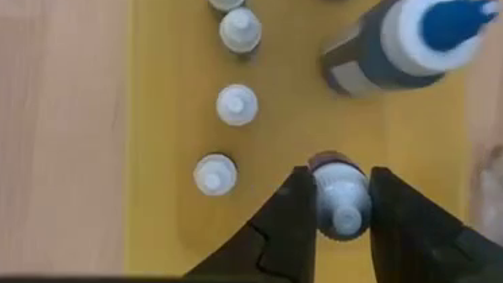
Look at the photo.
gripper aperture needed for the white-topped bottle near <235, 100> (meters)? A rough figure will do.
I'd say 0.02 meters.
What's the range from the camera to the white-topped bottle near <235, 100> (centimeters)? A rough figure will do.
Approximately 18 centimeters.
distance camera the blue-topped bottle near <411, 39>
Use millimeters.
It's roughly 125 millimeters from the lens.
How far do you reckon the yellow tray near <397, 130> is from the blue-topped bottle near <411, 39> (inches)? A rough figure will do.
5 inches
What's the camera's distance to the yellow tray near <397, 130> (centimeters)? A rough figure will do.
Somewhere near 24 centimeters.
